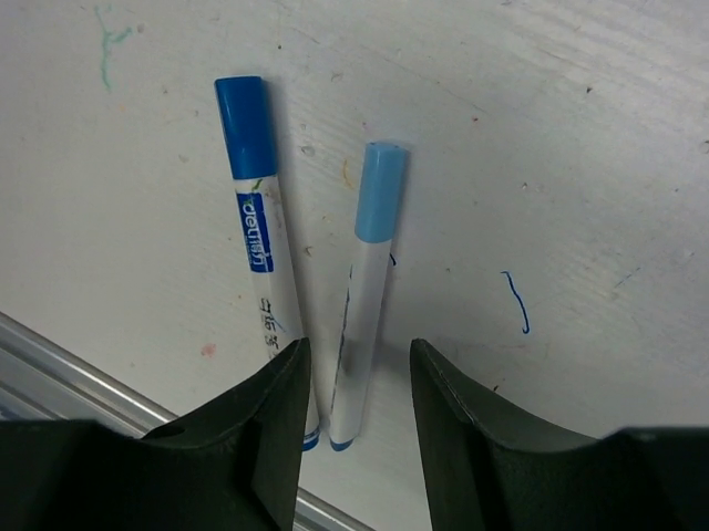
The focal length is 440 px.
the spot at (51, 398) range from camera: 23cm
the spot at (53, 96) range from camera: 17cm
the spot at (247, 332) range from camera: 18cm
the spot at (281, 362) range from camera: 12cm
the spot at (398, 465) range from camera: 18cm
